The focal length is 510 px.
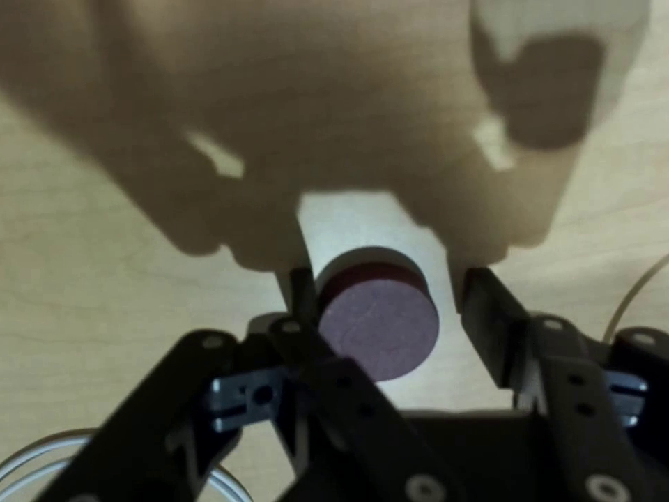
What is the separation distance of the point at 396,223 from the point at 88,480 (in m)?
0.11

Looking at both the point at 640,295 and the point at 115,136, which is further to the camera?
the point at 640,295

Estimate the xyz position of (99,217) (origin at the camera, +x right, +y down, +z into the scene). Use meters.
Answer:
(-0.073, -0.011, 0.155)

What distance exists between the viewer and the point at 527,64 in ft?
0.49

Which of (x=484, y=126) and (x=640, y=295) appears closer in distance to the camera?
(x=484, y=126)

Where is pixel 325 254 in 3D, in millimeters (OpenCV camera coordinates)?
(-3, 1, 167)

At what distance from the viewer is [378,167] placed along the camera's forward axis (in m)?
0.16

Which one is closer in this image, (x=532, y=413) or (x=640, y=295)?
(x=532, y=413)

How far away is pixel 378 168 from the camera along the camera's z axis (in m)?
0.16

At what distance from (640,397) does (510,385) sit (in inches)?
1.18

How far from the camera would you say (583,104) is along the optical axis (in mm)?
156

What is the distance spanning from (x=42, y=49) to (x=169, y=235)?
62mm

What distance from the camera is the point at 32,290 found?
16.2 cm

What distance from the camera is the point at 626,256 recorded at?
0.18m

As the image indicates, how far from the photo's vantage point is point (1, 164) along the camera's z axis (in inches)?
5.71

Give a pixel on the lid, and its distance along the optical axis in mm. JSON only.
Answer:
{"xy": [378, 328], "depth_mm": 152}

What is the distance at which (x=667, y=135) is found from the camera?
0.16 metres

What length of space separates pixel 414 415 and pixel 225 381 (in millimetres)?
40
